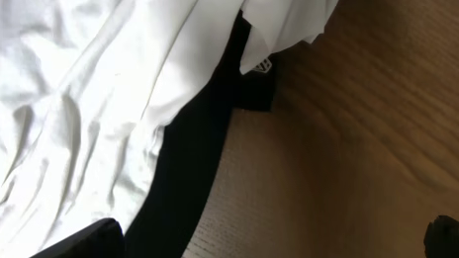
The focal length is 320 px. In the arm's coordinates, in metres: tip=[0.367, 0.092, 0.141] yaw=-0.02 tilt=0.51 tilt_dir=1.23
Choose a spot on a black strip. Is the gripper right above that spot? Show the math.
Black strip: at (194, 170)
Spot straight below the gripper: (238, 170)
Gap right in the picture: about -0.032 m
Gap up in the picture: about 0.000 m
Picture right, in the arm's axes = (cos(yaw), sin(yaw)) = (cos(-0.02), sin(-0.02)) = (1.000, -0.020)
Picture up, in the arm's axes = (-sin(yaw), cos(yaw)) = (0.020, 1.000)
Move = gap right * picture right + gap up * picture up = -0.032 * (1.000, -0.020) + 0.000 * (0.020, 1.000) = (-0.032, 0.001) m
Target = tip + move = (0.367, 0.092) + (-0.032, 0.001) = (0.335, 0.093) m
Distance to move = sqrt((-0.032)^2 + 0.001^2) = 0.032 m
Lined up (within 0.02 m)? 0.032 >= 0.02, so no
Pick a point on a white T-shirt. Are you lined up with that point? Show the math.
White T-shirt: at (74, 91)
Spot straight below the gripper: (238, 170)
Gap right in the picture: about -0.104 m
Gap up in the picture: about 0.053 m
Picture right, in the arm's axes = (cos(yaw), sin(yaw)) = (cos(-0.02), sin(-0.02)) = (1.000, -0.020)
Picture up, in the arm's axes = (-sin(yaw), cos(yaw)) = (0.020, 1.000)
Move = gap right * picture right + gap up * picture up = -0.104 * (1.000, -0.020) + 0.053 * (0.020, 1.000) = (-0.103, 0.055) m
Target = tip + move = (0.367, 0.092) + (-0.103, 0.055) = (0.264, 0.147) m
Distance to move = sqrt((-0.103)^2 + 0.055^2) = 0.117 m
Lined up (within 0.02 m)? 0.117 >= 0.02, so no
